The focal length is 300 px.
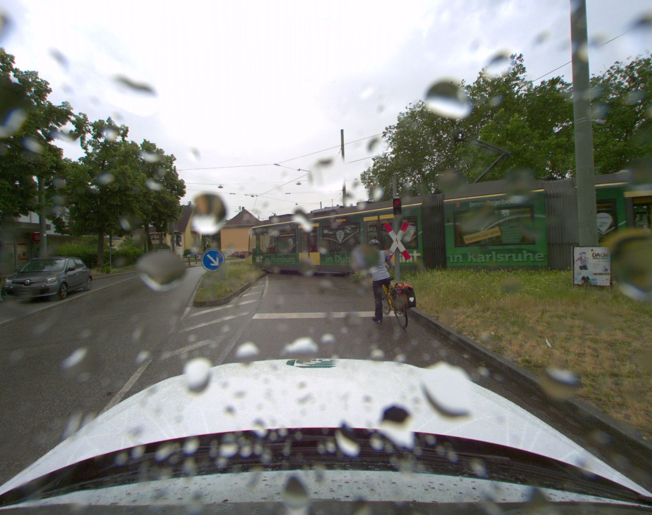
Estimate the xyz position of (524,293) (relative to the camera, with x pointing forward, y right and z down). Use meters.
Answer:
(6.69, 4.16, 0.74)

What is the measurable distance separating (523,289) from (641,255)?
5172 millimetres

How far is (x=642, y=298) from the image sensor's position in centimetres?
616

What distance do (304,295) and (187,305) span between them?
11.2 feet

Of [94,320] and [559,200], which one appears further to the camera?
[559,200]

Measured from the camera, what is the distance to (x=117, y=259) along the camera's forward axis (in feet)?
100

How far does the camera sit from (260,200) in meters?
8.90

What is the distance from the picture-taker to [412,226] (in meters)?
11.9

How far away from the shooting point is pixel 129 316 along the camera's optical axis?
23.2 feet

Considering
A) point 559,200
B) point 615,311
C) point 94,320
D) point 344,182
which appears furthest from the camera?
point 344,182

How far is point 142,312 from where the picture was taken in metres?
7.55

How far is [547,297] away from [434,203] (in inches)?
217

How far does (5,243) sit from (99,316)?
20.9 m

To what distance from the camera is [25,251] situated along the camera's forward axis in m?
21.5

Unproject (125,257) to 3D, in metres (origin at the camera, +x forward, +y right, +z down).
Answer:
(32.03, -22.44, 0.04)

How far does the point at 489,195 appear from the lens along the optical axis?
10.6 m

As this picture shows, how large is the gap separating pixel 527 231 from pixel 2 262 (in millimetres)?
30483

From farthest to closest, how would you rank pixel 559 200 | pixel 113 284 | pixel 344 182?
pixel 344 182 > pixel 113 284 > pixel 559 200

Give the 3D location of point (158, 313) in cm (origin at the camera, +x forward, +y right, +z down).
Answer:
(782, -452, 147)

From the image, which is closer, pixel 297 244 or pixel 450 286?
pixel 450 286

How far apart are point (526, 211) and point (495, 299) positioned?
5.17 meters

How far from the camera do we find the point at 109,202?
65.3ft

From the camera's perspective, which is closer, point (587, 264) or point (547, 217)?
point (587, 264)
